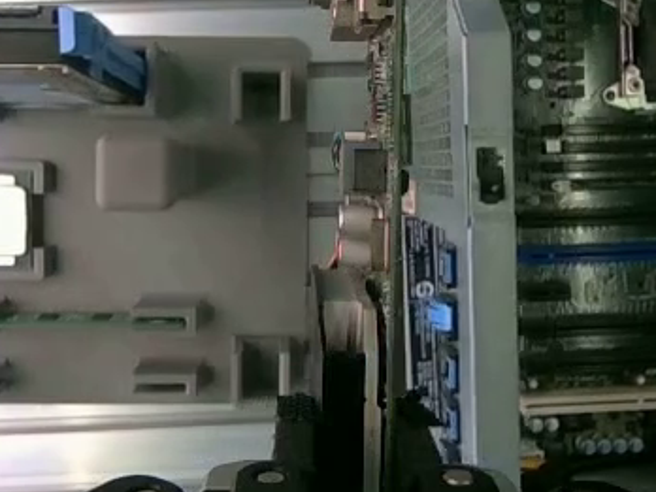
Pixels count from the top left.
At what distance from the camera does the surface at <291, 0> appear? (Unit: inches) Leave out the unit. 16.4
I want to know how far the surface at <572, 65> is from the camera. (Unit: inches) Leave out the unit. 16.0
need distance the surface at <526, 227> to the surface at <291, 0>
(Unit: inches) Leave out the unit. 7.3
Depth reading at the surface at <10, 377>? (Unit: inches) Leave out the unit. 16.8
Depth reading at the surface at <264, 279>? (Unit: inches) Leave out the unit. 17.0
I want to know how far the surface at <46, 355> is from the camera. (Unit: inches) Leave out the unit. 16.8
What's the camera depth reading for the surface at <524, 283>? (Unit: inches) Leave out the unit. 16.6
